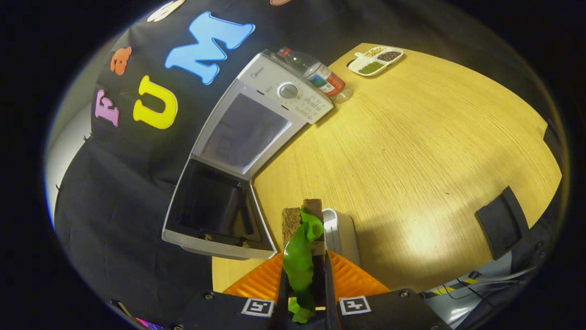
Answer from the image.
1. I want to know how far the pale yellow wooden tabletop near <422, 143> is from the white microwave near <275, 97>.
29.7 centimeters
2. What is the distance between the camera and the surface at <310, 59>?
32.3 centimeters
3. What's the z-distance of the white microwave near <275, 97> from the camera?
35.7 centimeters
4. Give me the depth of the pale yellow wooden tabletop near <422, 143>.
20.5 centimeters
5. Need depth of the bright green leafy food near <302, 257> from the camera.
9.6 centimeters
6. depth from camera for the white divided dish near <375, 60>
35.4 centimeters
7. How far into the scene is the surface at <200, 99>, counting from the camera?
67.2 centimeters
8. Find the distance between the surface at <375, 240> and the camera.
20.1 centimeters
